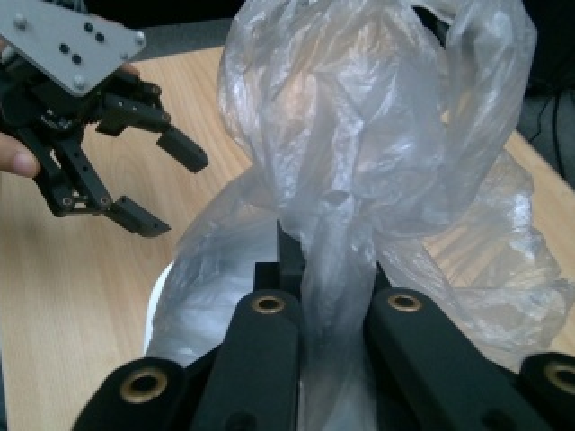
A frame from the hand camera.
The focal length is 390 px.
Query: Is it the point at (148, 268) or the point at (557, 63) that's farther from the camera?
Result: the point at (557, 63)
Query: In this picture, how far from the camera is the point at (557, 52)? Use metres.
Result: 1.397 m
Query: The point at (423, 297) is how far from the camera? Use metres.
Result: 0.073 m
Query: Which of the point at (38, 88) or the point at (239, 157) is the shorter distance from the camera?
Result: the point at (38, 88)
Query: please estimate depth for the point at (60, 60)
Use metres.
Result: 0.202 m
